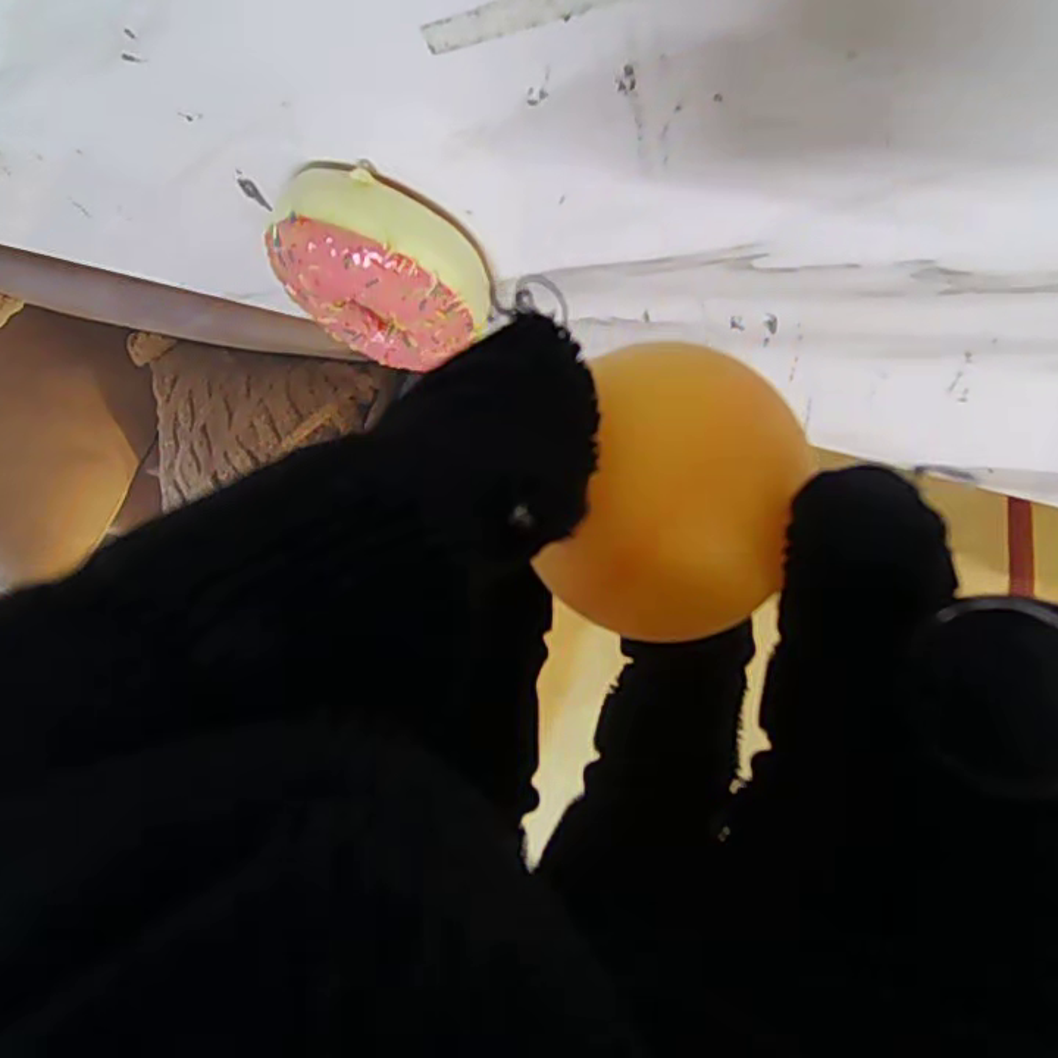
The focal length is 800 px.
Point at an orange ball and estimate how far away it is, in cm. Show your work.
Location: (664, 567)
Opposite edges: (640, 638), (719, 352)
Span in the image = sqrt((719 - 640)^2 + (638 - 352)^2) = 297 px
Real span ≈ 4.4 cm
Distance from the camera = focal length * real span / span in the image = 800 * 4.4 / 297 = 11.9 cm
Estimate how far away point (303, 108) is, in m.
0.24
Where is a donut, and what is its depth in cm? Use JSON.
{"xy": [378, 266], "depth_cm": 26.4}
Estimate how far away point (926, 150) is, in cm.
18.1
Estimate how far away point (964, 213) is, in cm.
19.6
